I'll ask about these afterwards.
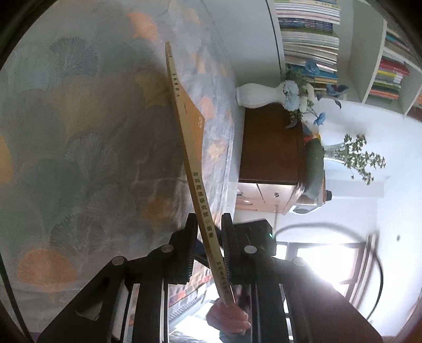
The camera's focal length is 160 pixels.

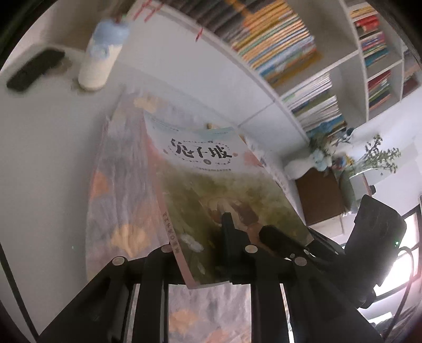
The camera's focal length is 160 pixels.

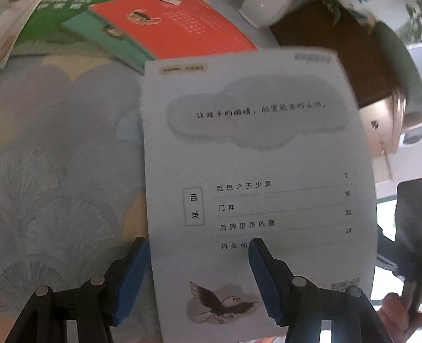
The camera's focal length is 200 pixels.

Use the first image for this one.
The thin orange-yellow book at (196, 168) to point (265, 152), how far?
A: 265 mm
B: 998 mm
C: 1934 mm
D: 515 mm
D: 515 mm
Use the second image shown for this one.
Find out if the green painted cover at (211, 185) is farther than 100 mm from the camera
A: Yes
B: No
A: Yes
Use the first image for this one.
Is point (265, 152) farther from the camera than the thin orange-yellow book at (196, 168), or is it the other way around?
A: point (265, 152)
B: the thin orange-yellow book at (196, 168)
A: point (265, 152)
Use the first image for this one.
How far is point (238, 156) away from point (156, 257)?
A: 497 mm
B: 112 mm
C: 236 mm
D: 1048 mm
A: 497 mm
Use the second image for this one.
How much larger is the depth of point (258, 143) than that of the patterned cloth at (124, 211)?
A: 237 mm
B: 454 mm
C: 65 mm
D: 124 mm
B: 454 mm
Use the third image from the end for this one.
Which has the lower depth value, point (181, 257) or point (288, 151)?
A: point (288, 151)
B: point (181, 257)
B: point (181, 257)
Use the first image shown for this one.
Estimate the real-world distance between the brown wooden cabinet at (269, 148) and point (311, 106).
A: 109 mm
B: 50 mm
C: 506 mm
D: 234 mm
D: 234 mm
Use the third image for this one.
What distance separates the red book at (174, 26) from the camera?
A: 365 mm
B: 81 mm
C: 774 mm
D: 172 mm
D: 172 mm
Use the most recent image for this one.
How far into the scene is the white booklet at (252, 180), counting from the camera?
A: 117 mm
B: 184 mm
A: 117 mm
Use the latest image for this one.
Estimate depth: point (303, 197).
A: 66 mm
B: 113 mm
B: 113 mm
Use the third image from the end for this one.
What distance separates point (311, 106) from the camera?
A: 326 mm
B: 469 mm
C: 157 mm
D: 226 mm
B: 469 mm
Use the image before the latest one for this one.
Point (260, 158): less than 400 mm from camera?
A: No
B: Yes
A: No
